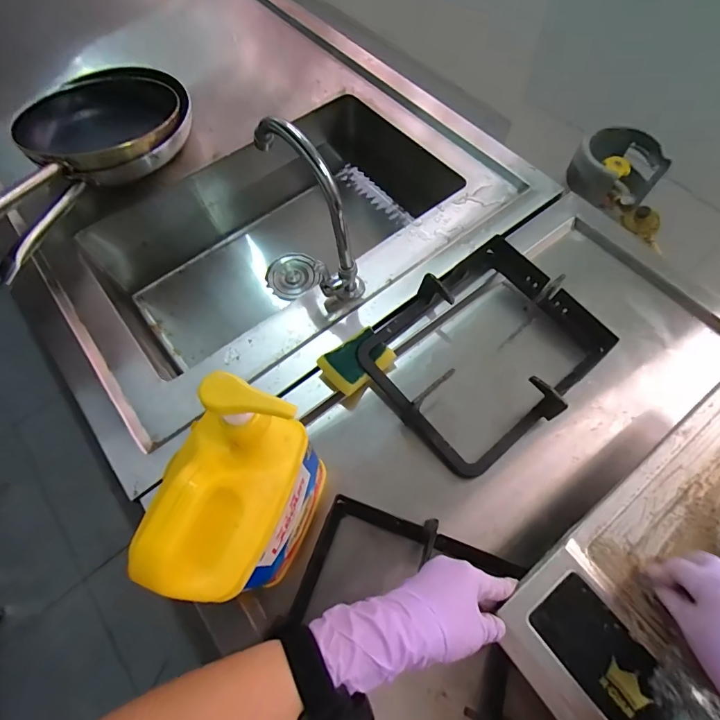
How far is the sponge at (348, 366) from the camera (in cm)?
55.2
